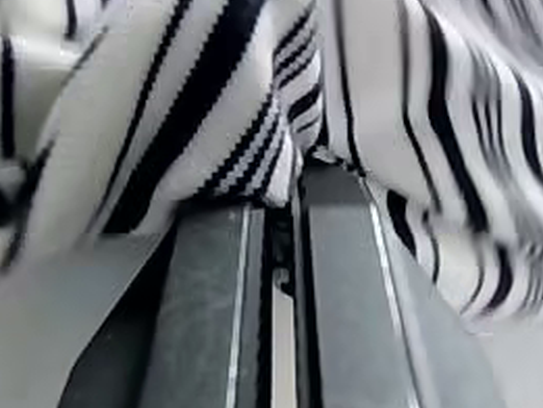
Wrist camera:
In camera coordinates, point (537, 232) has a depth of 118 millimeters.
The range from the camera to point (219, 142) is 73 millimeters.
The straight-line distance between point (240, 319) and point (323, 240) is 12 millimeters.
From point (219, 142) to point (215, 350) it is 24 millimeters.
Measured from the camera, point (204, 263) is 68 millimeters away.
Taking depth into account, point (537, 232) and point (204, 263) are 75 millimeters apart.
